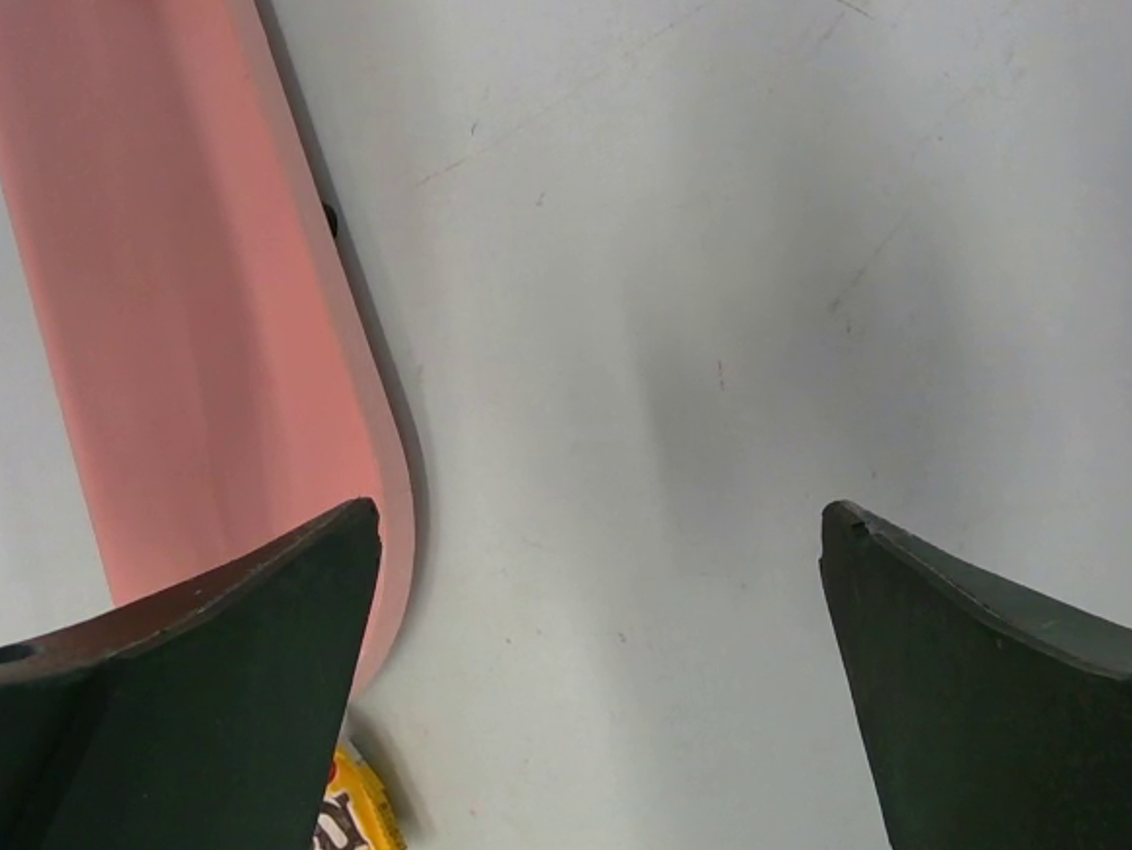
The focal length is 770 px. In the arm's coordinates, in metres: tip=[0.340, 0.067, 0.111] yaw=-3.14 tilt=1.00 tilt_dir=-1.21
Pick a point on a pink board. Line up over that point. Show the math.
Pink board: pixel (228, 414)
Spot straight below the gripper: (748, 490)
Error right in the image ≈ -0.201 m
Error up in the image ≈ 0.027 m
Image right, in the arm's axes = (cos(yaw), sin(yaw)) = (cos(-3.14), sin(-3.14)) = (-1.000, -0.002)
Image up, in the arm's axes = (-sin(yaw), cos(yaw)) = (0.002, -1.000)
Move = error right × image right + error up × image up = -0.201 × (-1.000, -0.002) + 0.027 × (0.002, -1.000) = (0.201, -0.027) m
New position = tip + move = (0.340, 0.067) + (0.201, -0.027) = (0.541, 0.040) m
Length of the move = √(0.201² + (-0.027)²) = 0.203 m
Lined up to begin with (within 0.02 m)? 0.203 ≥ 0.02, so no
